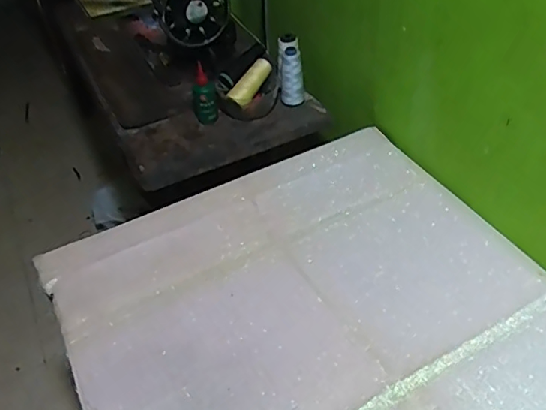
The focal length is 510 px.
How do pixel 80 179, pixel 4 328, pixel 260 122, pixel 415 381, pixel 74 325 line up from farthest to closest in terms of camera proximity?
pixel 80 179 > pixel 4 328 > pixel 260 122 > pixel 74 325 > pixel 415 381

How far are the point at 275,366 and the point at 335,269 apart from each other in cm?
17.1

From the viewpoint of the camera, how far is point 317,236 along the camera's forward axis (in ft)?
2.558

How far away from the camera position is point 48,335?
5.305 feet

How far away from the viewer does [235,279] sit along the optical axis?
0.735m

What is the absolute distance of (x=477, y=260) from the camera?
72.8 centimetres

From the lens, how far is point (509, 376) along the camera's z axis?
23.39 inches

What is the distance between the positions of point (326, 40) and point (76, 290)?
684mm

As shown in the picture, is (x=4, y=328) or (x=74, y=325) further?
(x=4, y=328)

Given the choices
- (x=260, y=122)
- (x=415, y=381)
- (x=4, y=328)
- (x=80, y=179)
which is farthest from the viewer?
(x=80, y=179)

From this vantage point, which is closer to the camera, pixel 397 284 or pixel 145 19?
pixel 397 284

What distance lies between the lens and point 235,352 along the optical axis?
2.131 feet

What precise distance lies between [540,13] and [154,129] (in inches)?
27.62

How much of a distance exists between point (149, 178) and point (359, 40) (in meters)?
0.466

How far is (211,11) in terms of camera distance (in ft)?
3.412

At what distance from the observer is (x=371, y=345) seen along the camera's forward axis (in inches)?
25.33

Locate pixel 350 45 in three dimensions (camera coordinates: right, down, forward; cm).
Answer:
(15.0, -30.8, 99.0)

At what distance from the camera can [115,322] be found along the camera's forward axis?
0.698 metres

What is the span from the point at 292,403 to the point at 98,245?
0.382 metres

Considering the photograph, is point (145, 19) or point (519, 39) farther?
point (145, 19)

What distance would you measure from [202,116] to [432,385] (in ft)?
2.133

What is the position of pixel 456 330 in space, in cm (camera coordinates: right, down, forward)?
(23.2, 15.8, 64.6)

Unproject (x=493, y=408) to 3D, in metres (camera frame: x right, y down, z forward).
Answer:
(0.247, 0.228, 0.569)
